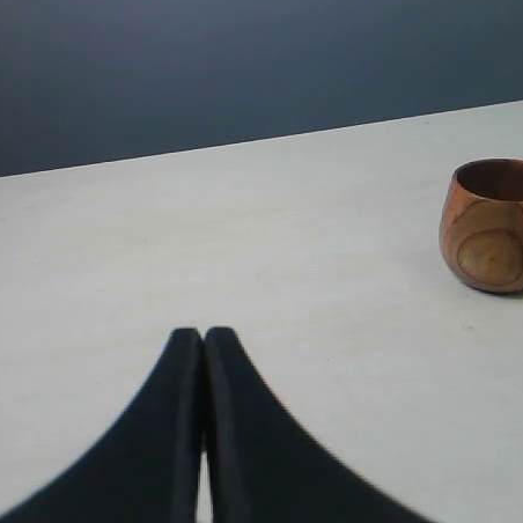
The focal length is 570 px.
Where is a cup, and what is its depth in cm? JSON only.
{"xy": [502, 213], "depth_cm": 36.1}
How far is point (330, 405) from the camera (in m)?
0.334
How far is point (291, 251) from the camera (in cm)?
47.4
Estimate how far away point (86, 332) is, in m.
0.416
